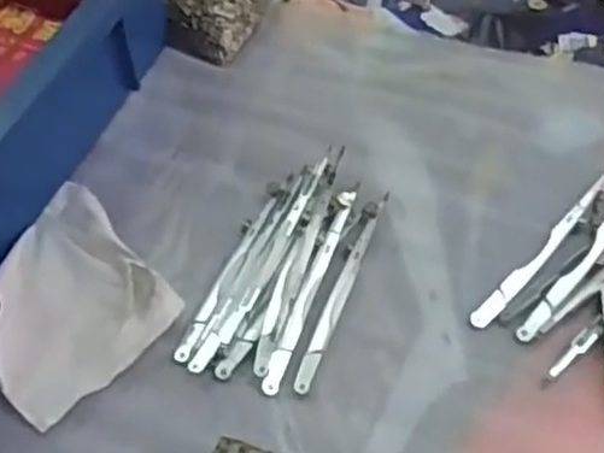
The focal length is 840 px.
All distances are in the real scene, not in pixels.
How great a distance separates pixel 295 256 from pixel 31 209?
0.127m

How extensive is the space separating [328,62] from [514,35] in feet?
0.346

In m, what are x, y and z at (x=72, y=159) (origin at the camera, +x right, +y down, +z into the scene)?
(-0.113, -0.033, 0.416)

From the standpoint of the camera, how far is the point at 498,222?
38.9 centimetres

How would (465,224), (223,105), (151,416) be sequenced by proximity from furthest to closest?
1. (223,105)
2. (465,224)
3. (151,416)

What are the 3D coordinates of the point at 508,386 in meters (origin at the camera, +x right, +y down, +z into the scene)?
(0.083, 0.064, 0.339)

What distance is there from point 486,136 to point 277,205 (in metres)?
0.111

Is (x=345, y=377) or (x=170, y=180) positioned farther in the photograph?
(x=170, y=180)

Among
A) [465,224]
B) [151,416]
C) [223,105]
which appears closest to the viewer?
[151,416]

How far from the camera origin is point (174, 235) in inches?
15.65

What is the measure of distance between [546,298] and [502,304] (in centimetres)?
1.9

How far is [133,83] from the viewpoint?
0.436 m

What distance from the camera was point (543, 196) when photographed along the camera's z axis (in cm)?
39.4

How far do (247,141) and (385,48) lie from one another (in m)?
0.098

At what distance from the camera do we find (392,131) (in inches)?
16.67

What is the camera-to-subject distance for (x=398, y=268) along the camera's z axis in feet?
1.245

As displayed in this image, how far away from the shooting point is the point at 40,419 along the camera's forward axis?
1.102 ft

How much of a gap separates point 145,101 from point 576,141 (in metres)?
0.224

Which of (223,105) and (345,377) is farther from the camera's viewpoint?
(223,105)

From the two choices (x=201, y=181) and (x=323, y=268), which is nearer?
(x=323, y=268)

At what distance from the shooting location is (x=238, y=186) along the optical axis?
414mm

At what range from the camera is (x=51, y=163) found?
0.396m

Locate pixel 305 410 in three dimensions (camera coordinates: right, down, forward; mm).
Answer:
(1, 74, 341)
